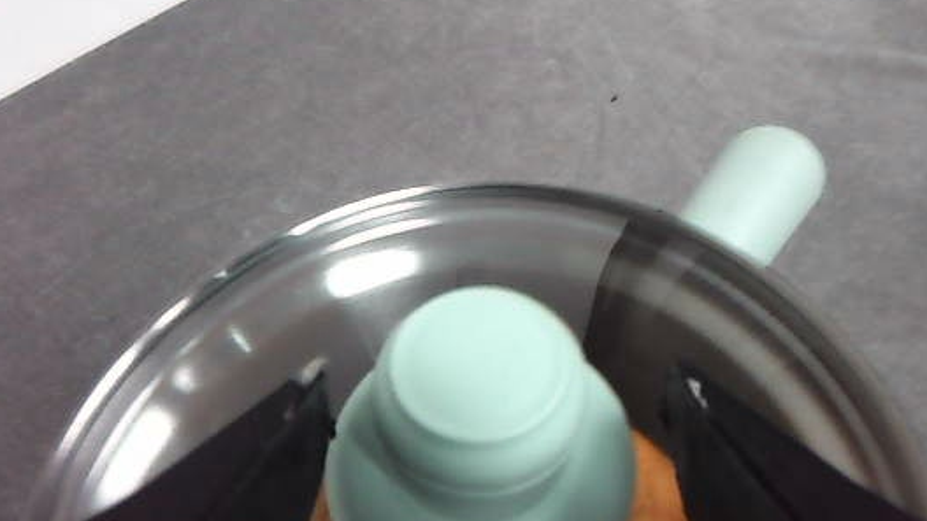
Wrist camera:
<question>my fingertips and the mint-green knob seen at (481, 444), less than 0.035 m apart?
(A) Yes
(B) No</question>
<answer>(A) Yes</answer>
